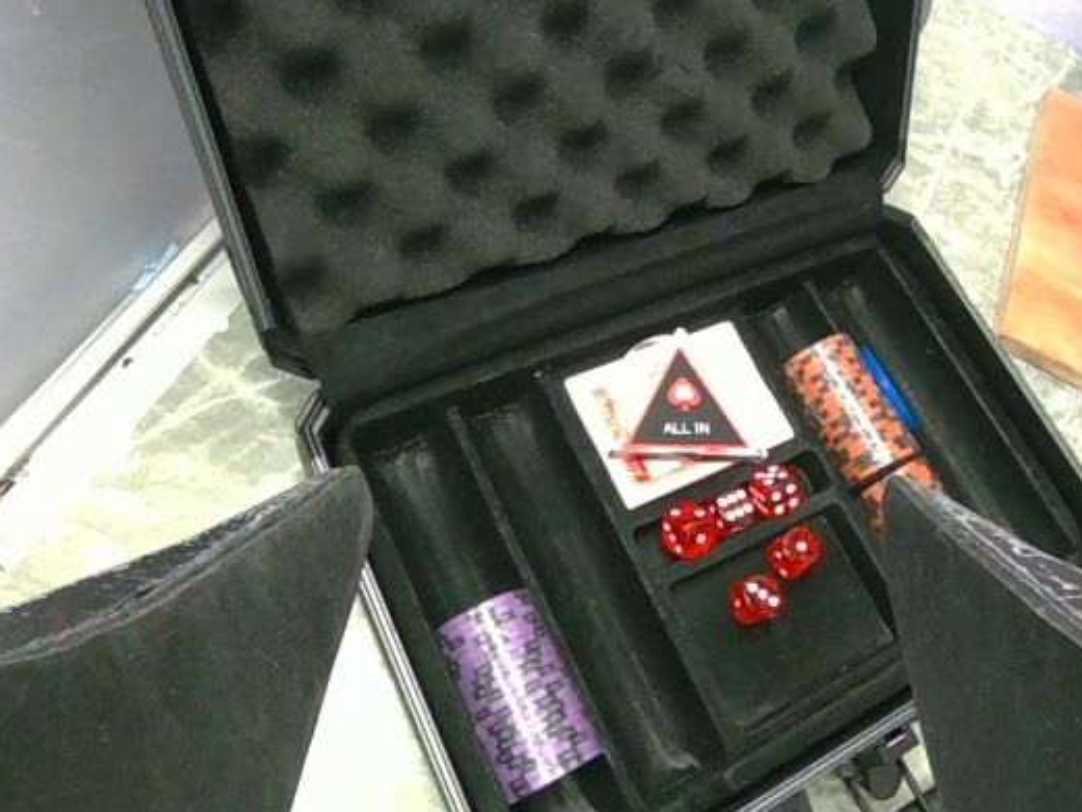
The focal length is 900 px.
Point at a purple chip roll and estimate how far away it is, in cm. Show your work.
Position in the image: (497, 646)
Endpoints: (478, 606), (557, 780)
Apparent span = √((557 - 478)² + (780 - 606)²) = 191 px
True span ≈ 6.7 cm
Depth = focal length · true span / apparent span = 900 · 6.7 / 191 = 31.6 cm
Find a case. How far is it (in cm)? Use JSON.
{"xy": [547, 90], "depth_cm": 35.9}
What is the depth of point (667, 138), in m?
0.40
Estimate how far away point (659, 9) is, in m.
0.37
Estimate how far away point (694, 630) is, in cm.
38.5
